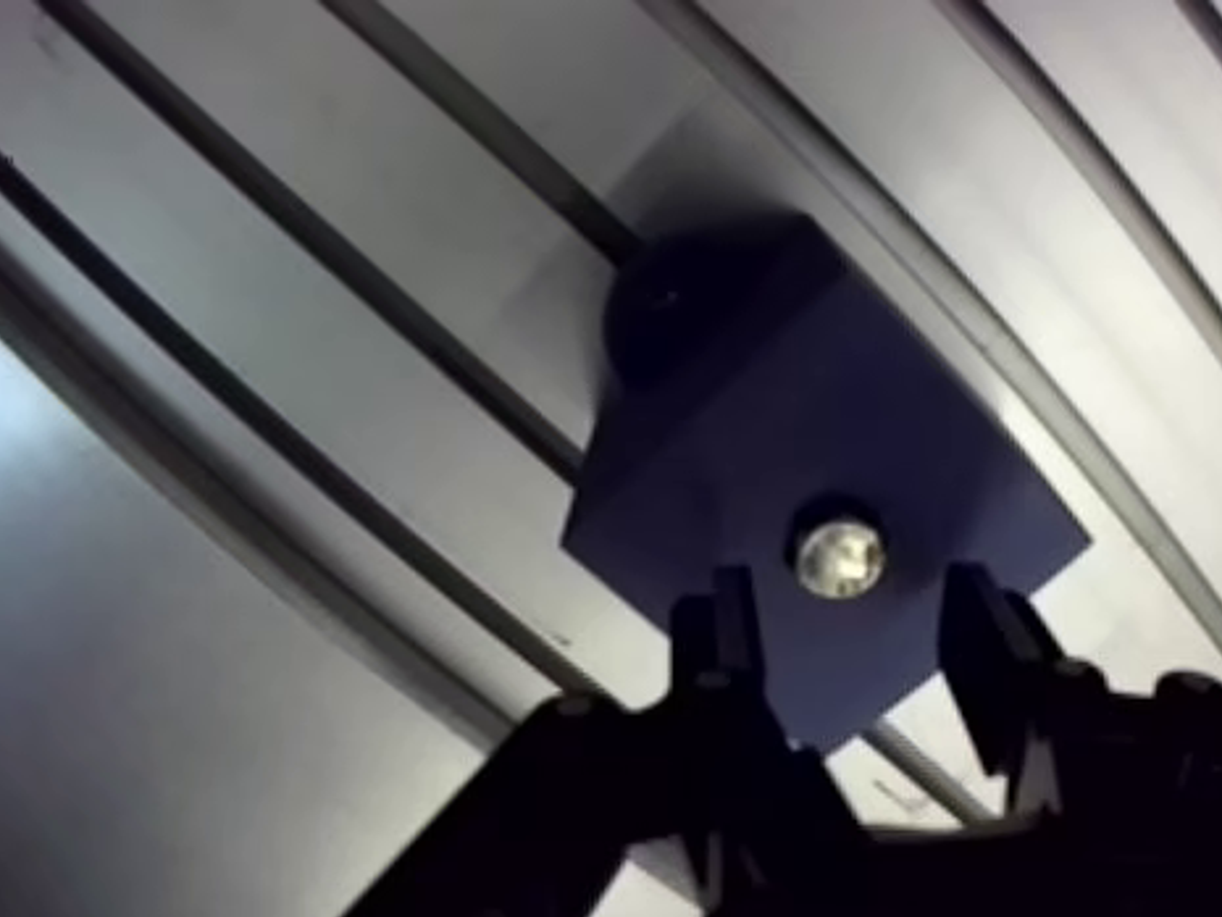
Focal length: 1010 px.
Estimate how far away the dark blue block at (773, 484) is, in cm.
18.7
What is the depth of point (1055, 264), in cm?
23.3
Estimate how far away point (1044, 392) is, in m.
0.253
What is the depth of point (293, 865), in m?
0.312
